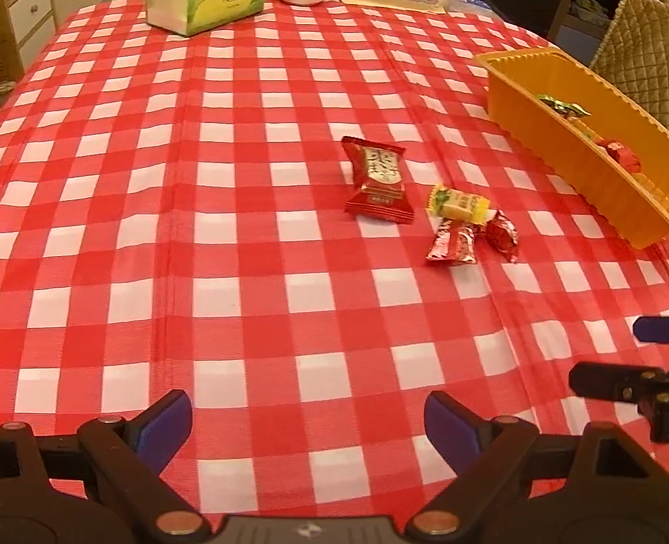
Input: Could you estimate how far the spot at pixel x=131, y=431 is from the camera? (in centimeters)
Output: 9.3 cm
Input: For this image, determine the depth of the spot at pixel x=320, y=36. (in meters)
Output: 0.503 m
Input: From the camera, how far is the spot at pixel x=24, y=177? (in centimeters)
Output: 29.3 cm
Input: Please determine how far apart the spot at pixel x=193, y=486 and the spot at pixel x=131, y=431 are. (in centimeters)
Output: 11.7 cm
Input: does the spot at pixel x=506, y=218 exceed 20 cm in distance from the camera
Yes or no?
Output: yes
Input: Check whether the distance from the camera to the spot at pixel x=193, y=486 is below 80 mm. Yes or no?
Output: no
